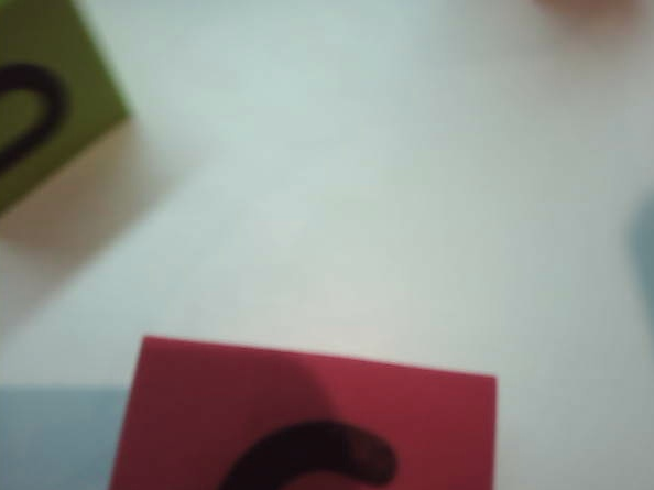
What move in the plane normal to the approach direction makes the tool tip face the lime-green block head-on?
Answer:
left 2.4 in, up 2.3 in
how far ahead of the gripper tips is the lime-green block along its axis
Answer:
about 2.2 in
